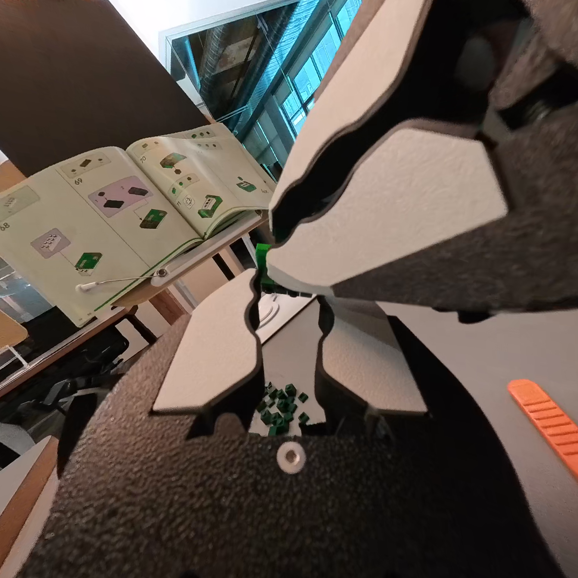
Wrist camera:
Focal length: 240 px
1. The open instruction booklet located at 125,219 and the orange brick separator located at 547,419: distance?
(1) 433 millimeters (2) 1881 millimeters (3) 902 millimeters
1
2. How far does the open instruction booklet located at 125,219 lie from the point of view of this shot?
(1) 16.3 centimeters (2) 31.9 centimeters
2
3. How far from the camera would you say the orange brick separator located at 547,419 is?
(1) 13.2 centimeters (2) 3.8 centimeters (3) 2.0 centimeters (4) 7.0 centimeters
1
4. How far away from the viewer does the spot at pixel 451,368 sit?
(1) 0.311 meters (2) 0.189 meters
2
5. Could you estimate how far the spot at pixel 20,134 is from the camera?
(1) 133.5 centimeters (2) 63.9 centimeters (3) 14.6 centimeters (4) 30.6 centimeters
4
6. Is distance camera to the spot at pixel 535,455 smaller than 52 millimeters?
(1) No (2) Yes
1
